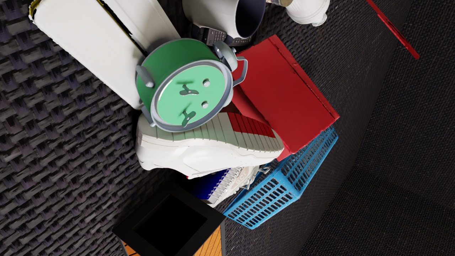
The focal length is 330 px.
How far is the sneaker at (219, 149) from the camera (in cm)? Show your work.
Edge pixels: (135, 147), (283, 143)
Real span across the view ≈ 24.3 cm
Apparent span = √((283 - 135)² + (147 - 143)²) = 148 px
Distance = focal length · real span / apparent span = 330 · 24.3 / 148 = 54.2 cm
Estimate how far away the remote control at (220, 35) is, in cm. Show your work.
Edge pixels: (202, 34), (249, 43)
Real span across the view ≈ 8.6 cm
Apparent span = √((249 - 202)² + (43 - 34)²) = 48 px
Distance = focal length · real span / apparent span = 330 · 8.6 / 48 = 59.1 cm
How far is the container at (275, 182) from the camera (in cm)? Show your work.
Edge pixels: (223, 214), (338, 137)
Real span across the view ≈ 37.8 cm
Apparent span = √((338 - 223)² + (214 - 137)²) = 138 px
Distance = focal length · real span / apparent span = 330 · 37.8 / 138 = 90.4 cm
